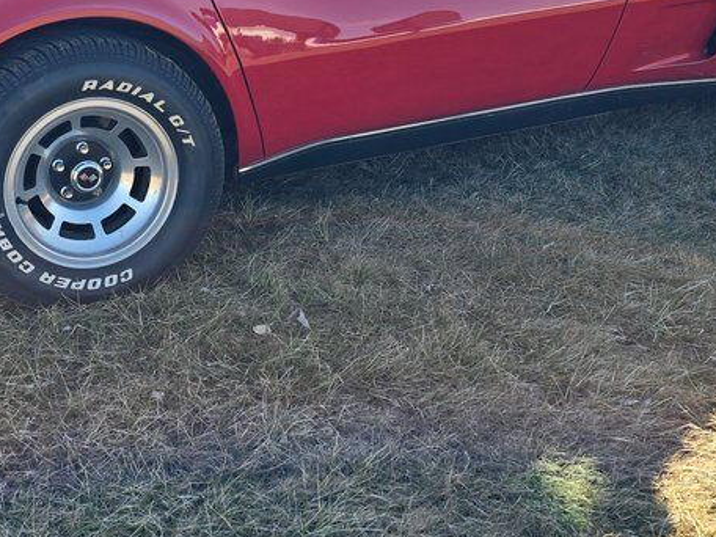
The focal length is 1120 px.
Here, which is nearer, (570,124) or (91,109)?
(91,109)

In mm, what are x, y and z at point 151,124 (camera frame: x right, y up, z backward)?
(-570, 396, -3025)

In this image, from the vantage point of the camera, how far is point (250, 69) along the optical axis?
10.2ft

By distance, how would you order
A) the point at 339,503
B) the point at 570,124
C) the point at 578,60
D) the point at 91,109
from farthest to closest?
1. the point at 570,124
2. the point at 578,60
3. the point at 91,109
4. the point at 339,503

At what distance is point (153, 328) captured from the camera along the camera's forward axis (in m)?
3.03

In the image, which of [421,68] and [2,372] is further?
[421,68]

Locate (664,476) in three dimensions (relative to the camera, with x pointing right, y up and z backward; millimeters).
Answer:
(677, -460, -2588)

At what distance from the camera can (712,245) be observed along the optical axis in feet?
11.7

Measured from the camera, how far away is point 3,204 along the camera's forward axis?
290 cm

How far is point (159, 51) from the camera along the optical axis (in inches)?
120

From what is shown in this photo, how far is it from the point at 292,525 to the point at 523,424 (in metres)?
0.66

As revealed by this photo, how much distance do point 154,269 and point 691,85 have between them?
2.00 meters

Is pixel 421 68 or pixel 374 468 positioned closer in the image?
pixel 374 468

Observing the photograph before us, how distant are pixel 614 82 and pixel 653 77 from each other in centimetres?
16

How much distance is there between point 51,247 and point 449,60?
1322 millimetres

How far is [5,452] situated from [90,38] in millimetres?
1106

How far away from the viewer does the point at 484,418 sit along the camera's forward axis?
2.75 m

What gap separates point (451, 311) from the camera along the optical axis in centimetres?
317

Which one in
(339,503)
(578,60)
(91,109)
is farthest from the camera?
(578,60)

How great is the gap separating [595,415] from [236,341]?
0.94 metres

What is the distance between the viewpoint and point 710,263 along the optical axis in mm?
3467

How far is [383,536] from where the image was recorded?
236 cm

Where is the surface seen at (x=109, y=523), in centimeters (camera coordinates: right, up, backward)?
(-53, -54, -236)
